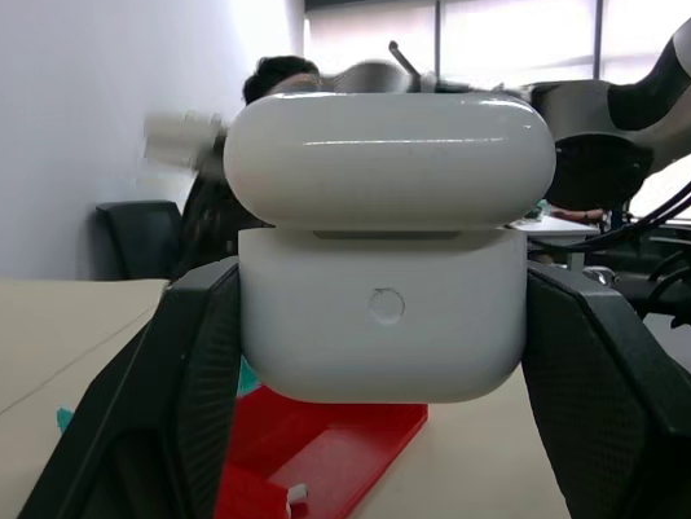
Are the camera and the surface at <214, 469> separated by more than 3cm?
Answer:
yes
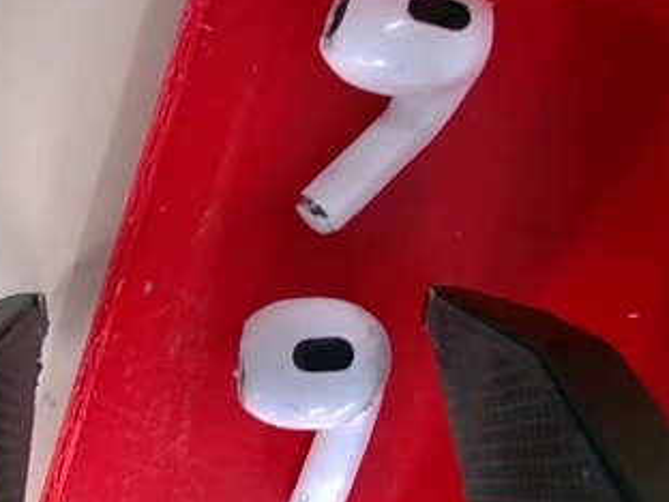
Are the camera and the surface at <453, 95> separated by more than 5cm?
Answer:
yes
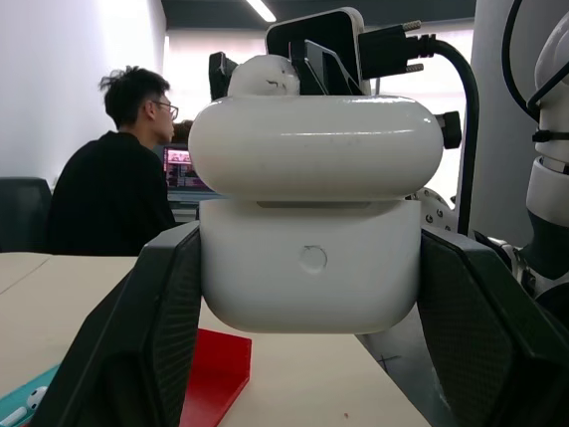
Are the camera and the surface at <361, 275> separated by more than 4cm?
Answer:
yes
